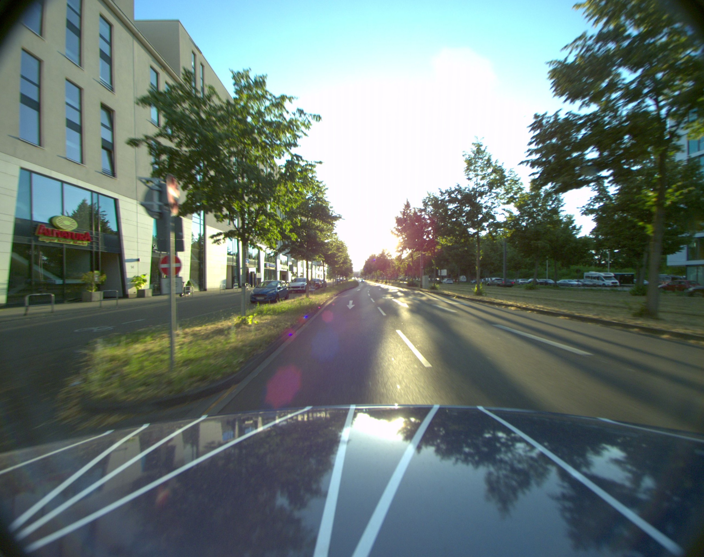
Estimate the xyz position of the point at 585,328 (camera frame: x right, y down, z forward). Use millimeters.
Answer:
(7044, 1420, 7517)

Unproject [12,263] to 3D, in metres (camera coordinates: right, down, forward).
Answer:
(-16.92, -0.86, 12.29)

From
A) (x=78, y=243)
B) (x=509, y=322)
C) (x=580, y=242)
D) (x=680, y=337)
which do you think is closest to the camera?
(x=680, y=337)

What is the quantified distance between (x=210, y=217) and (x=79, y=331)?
275 inches

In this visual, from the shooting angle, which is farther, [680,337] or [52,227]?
[52,227]

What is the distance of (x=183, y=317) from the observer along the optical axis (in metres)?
10.9

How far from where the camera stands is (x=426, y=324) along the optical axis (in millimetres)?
8587

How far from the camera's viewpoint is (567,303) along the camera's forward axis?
14.0 metres

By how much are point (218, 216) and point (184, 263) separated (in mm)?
21575

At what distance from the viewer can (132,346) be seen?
559cm

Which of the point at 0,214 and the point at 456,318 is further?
the point at 0,214

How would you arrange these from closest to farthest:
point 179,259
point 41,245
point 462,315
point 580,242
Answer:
point 462,315
point 41,245
point 179,259
point 580,242

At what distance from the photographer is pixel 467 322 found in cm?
884

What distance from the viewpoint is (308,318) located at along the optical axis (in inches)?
385

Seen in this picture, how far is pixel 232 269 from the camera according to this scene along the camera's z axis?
33.4m

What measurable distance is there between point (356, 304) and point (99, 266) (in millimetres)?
16709

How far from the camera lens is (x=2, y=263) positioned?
1139cm

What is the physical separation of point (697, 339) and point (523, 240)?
2397 cm

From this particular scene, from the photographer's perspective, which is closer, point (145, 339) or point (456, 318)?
point (145, 339)

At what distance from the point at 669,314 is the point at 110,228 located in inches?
1165

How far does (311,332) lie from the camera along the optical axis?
7.93m

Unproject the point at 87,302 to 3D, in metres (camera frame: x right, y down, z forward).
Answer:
(-15.85, 1.25, 14.72)

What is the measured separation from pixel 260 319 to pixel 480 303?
11859 mm
